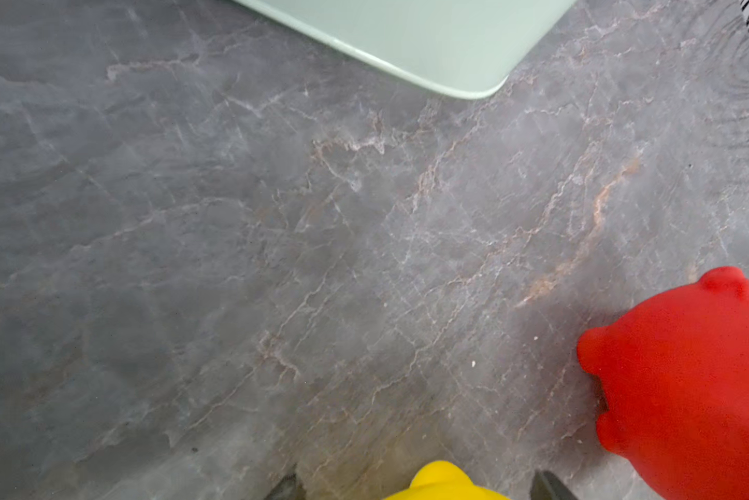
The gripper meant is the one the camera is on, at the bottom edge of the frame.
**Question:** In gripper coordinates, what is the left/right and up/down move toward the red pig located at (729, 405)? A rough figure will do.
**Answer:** 135 mm right, then 22 mm down.

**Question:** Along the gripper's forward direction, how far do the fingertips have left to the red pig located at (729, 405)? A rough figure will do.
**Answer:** About 50 mm.

